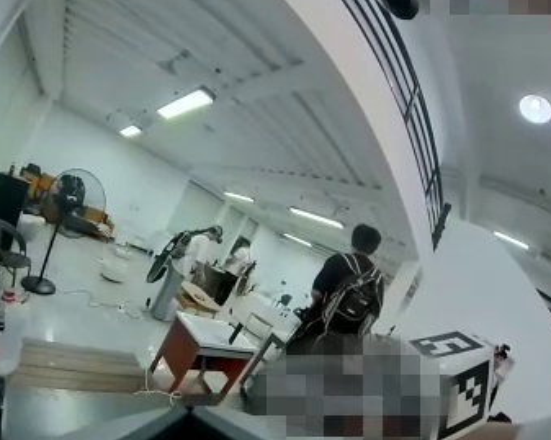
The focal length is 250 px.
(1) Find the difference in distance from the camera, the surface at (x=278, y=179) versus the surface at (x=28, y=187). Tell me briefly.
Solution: Depth difference is 8.5 feet.
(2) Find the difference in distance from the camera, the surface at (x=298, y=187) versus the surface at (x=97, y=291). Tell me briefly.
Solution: Depth difference is 5.7 feet.
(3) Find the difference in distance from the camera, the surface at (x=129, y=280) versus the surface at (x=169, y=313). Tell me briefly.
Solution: Depth difference is 2.0 feet.
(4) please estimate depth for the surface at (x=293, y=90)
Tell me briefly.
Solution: 6.7 feet from the camera.
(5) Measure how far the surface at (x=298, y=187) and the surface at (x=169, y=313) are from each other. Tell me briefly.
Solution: Around 9.1 feet.
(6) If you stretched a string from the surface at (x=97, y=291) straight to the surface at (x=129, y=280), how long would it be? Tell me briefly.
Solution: approx 3.3 feet
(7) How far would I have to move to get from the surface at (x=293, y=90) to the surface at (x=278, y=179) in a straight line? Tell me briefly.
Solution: They're about 8.1 feet apart.
